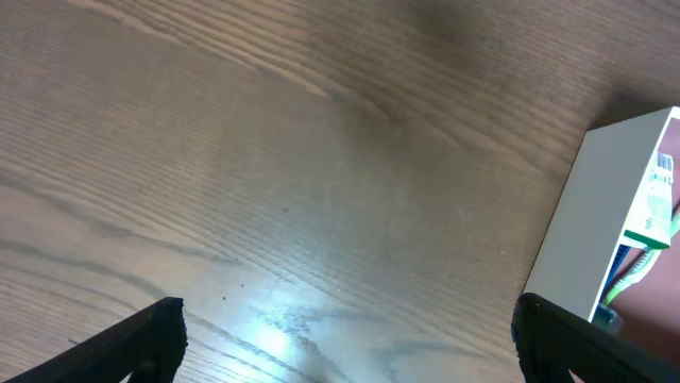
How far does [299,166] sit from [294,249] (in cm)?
8.0

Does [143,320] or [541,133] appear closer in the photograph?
[143,320]

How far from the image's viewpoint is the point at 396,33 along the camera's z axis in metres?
0.336

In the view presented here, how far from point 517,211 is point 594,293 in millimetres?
105

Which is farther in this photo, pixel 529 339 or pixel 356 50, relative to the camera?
pixel 356 50

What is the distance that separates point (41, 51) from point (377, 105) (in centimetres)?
33.3

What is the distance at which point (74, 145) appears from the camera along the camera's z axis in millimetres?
333

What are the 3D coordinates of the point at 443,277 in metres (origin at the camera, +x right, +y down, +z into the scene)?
(0.098, 0.082, 0.332)

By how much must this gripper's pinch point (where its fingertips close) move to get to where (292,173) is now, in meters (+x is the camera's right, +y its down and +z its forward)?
(-0.046, -0.051, 0.238)

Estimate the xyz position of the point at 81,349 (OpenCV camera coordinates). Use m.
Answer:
(-0.050, 0.030, 0.066)

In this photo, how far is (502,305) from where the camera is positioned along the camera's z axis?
0.332m

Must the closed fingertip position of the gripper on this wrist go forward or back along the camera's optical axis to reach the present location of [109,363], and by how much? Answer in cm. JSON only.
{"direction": "back", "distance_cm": 2.7}

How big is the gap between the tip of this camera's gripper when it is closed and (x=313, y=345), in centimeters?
26.2

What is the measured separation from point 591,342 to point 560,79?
34.5 centimetres

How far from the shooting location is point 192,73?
13.18 inches

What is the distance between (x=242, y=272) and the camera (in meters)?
0.332

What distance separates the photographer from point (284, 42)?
336 mm

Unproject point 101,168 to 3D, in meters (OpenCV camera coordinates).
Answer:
(-0.234, -0.023, 0.333)

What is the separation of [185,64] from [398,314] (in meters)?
0.319

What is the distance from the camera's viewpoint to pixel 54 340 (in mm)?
330

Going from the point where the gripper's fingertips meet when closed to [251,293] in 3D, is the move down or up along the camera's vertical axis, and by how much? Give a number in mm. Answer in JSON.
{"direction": "down", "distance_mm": 63}

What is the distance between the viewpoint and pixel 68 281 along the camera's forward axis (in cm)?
33.1

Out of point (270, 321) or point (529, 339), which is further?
point (270, 321)

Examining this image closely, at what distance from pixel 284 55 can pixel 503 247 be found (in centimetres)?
28.2

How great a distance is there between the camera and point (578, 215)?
0.295 m
